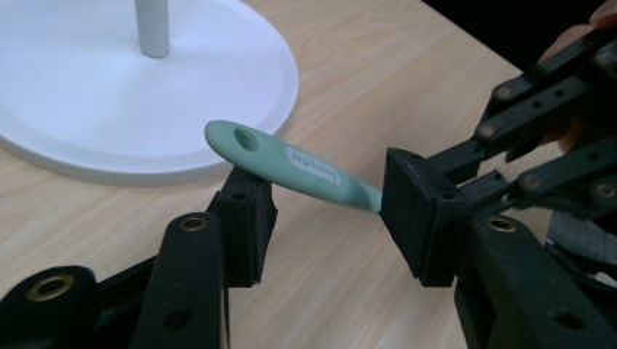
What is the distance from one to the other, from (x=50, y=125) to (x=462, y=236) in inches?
7.83

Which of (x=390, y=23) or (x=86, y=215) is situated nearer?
(x=86, y=215)

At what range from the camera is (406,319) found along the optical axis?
0.18 meters

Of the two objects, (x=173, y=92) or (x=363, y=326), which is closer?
(x=363, y=326)

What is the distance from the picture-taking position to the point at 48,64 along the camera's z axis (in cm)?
18.5

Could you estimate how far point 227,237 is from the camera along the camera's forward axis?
0.262 ft

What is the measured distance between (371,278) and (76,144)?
177 mm

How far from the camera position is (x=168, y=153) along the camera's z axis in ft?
0.58

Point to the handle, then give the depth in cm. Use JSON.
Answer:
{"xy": [291, 165], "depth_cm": 9.5}

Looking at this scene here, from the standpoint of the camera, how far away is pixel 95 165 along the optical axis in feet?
0.52

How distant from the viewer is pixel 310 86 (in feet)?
0.87

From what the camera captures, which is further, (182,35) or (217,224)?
(182,35)

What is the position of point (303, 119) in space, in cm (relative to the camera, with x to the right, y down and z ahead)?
(-0.4, -4.2, 24.0)

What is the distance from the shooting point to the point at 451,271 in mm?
83

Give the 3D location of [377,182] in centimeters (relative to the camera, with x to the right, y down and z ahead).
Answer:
(5.0, 0.6, 22.8)

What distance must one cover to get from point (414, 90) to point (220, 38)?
0.612 feet

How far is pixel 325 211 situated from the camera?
200 mm

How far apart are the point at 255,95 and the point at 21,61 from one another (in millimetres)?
135
